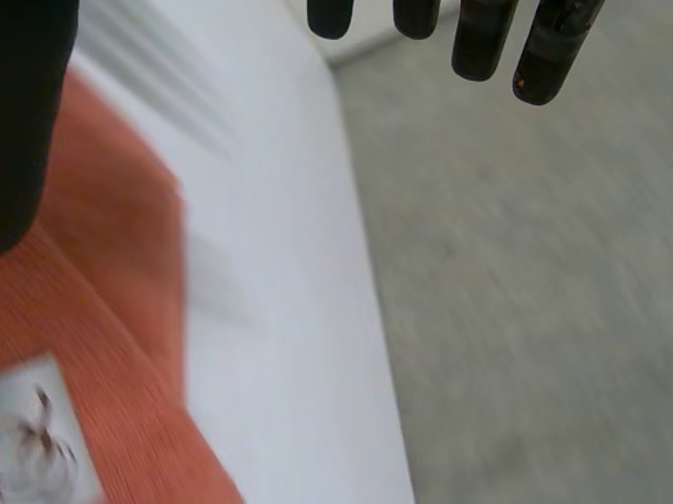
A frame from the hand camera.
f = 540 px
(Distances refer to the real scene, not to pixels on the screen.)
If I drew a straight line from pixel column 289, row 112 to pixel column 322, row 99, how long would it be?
Around 0.15 m
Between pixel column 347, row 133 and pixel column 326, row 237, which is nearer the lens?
Pixel column 326, row 237
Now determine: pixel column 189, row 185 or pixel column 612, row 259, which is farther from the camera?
Pixel column 612, row 259
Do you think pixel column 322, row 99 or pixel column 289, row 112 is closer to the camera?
Pixel column 289, row 112
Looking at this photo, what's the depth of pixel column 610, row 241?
Around 0.59 m
